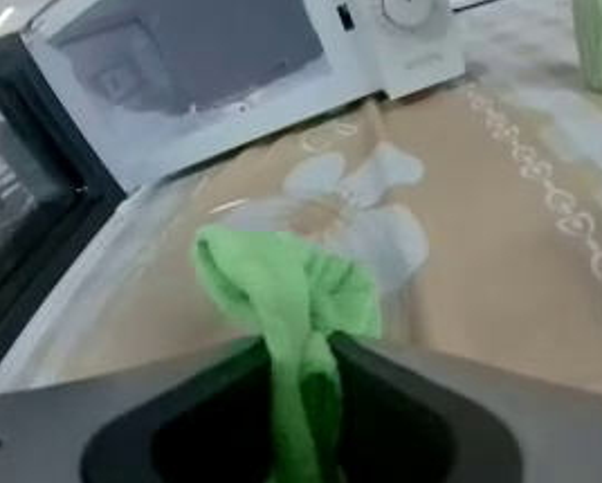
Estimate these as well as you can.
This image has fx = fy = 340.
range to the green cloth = 4.5 inches
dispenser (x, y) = no dispenser visible
